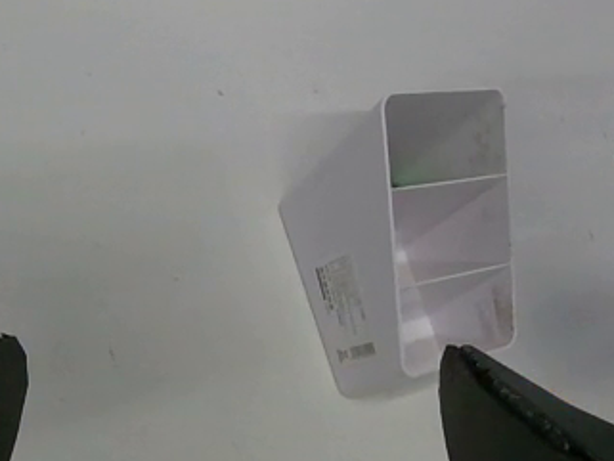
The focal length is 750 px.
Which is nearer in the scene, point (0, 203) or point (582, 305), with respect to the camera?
point (0, 203)

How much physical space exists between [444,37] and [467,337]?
291 mm

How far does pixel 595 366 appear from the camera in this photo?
0.606 meters

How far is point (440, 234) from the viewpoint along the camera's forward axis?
1.707 feet

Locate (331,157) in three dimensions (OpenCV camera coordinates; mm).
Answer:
(14, -43, 457)

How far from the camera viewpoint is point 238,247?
488 mm

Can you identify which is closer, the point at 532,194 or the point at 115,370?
the point at 115,370

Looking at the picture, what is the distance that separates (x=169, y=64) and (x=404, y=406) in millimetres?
284

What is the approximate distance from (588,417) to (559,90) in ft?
2.188

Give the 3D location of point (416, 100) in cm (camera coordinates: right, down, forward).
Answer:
(6.1, -7.3, 43.1)

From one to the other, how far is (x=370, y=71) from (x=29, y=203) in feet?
0.981

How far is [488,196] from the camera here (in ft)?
1.573

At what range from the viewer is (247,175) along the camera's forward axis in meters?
0.514

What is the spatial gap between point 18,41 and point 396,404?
1.117 ft

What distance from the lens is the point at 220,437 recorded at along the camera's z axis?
43.2 cm

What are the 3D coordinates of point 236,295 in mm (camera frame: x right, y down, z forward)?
(-45, 42, 474)

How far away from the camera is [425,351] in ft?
1.724

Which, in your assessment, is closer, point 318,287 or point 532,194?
point 318,287

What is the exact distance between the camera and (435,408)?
20.27 inches

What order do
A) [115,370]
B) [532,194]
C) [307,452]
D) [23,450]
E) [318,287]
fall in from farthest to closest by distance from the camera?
[532,194] → [318,287] → [307,452] → [115,370] → [23,450]

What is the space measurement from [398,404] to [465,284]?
0.092 metres

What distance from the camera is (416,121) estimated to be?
462 millimetres

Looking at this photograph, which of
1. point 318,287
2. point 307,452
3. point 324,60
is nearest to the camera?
point 307,452
